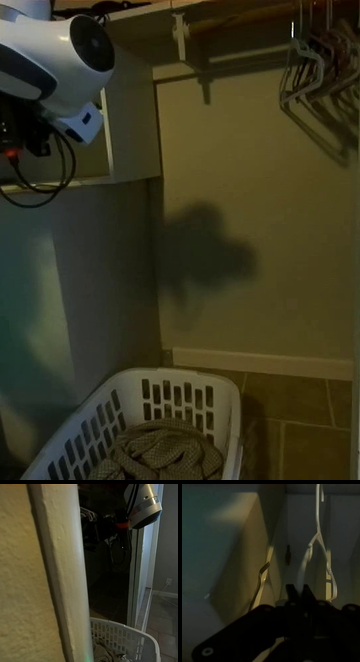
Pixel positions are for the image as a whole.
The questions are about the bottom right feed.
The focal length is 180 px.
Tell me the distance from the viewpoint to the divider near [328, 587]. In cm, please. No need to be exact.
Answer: 51
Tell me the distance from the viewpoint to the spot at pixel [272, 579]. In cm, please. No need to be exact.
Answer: 65
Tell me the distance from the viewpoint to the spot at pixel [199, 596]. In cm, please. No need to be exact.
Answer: 25
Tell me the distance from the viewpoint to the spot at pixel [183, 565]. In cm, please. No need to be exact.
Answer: 28
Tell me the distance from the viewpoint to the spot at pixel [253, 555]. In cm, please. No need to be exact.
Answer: 42
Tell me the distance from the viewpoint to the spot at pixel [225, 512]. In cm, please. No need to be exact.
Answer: 36
